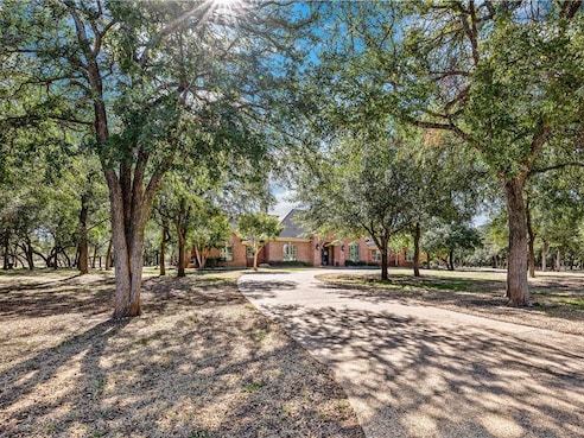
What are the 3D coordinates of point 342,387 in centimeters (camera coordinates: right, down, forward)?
(56, 186, 385)

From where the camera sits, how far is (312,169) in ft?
31.9

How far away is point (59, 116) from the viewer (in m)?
8.18

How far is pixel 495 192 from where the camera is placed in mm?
12970

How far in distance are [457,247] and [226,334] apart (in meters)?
35.0

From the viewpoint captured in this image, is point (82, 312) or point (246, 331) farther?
point (82, 312)

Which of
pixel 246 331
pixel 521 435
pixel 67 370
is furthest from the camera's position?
pixel 246 331

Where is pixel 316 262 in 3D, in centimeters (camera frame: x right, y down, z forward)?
(281, 495, 3956)

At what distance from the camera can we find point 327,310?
9.10m

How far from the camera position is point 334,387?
12.7 feet

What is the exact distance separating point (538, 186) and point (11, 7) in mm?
16477

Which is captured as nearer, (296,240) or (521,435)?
(521,435)

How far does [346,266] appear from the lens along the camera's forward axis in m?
40.7

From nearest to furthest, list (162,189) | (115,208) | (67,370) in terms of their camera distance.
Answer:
(67,370)
(115,208)
(162,189)

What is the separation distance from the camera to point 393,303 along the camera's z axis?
10.3 metres

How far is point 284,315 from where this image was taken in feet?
27.7

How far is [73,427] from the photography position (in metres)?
3.18

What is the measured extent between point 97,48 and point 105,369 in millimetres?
6424

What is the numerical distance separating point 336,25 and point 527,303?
8.79 metres

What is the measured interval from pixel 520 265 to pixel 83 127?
1266cm

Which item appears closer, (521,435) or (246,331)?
(521,435)

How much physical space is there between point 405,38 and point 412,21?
62 centimetres

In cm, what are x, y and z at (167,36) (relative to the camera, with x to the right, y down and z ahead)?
(-247, -366, 712)
